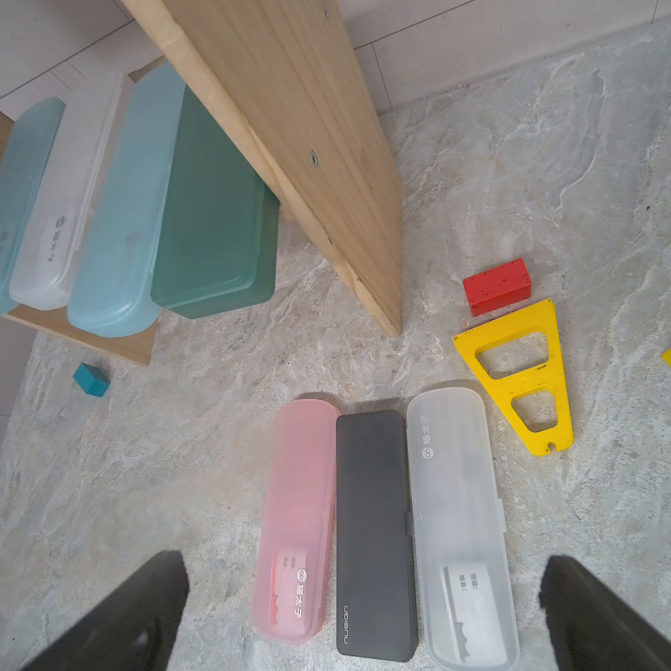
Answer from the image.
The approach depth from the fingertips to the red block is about 292 millimeters.
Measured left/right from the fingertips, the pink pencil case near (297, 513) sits 69 millimeters left.
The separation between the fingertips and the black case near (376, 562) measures 274 millimeters.
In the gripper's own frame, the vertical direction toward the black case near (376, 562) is down.
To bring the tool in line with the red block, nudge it right.
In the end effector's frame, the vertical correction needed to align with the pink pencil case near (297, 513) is 224 millimeters down.
